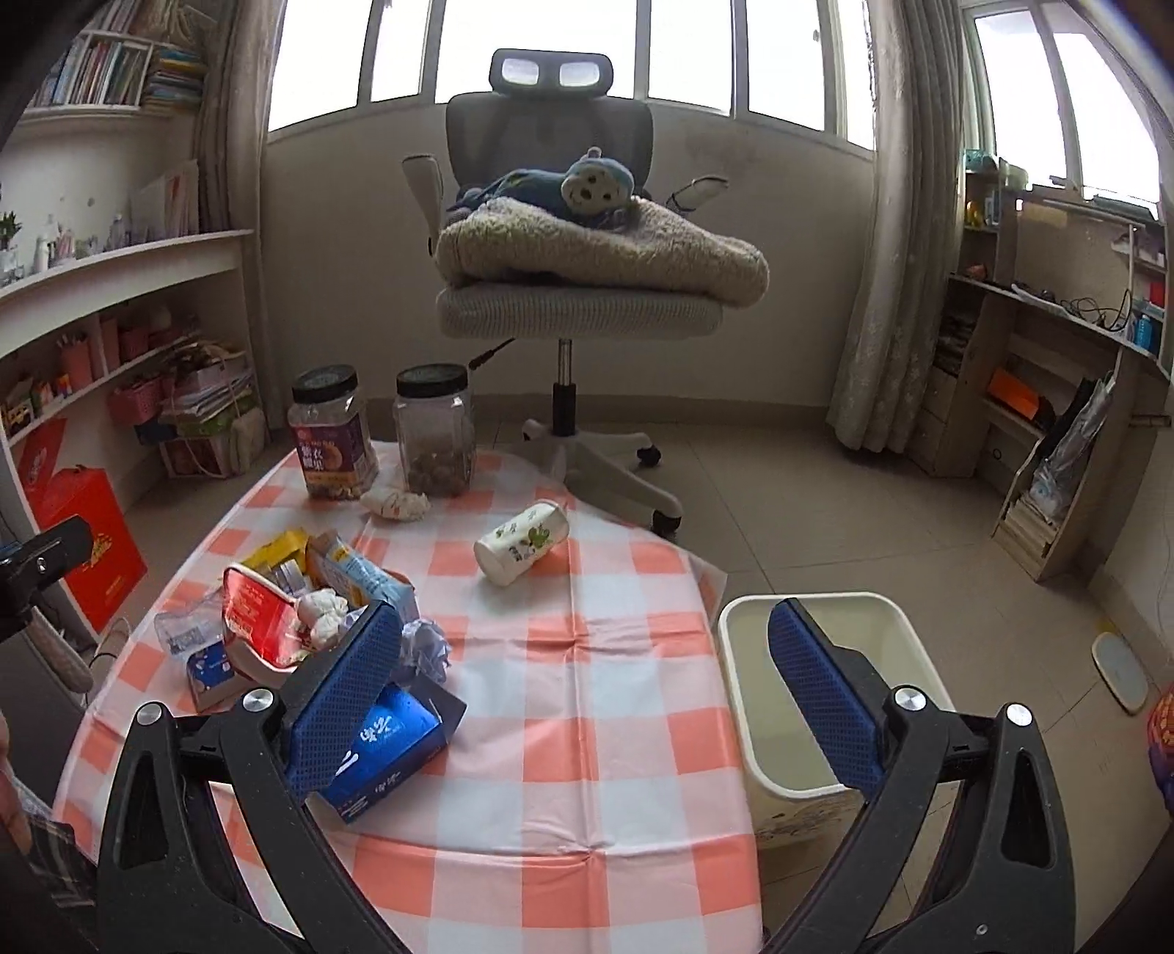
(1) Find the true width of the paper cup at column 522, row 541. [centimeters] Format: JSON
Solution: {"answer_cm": 5.0}
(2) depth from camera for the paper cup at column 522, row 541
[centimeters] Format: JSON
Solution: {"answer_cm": 42.4}
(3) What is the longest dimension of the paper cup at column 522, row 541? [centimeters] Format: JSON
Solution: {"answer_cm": 10.1}
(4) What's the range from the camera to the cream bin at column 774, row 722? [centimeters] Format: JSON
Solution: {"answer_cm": 48.5}
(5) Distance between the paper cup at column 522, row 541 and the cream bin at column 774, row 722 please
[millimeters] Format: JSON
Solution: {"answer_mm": 397}
